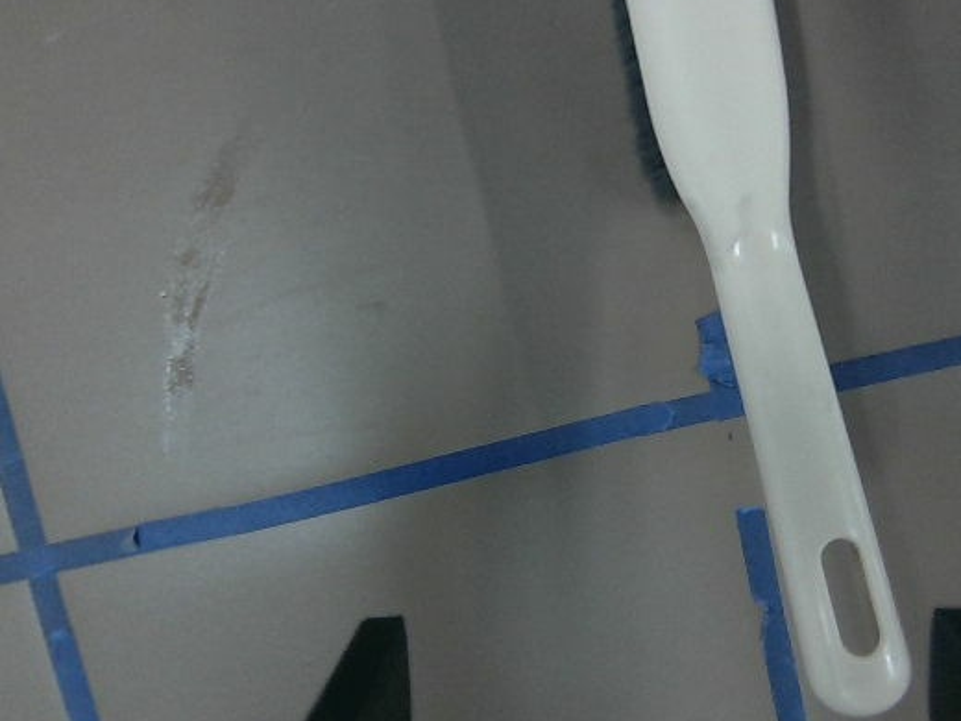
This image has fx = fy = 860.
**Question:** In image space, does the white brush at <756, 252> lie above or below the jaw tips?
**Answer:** Above

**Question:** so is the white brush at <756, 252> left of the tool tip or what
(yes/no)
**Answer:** No

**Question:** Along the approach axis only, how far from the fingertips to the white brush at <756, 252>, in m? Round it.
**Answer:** 0.07

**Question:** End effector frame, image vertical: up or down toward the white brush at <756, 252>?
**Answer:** up

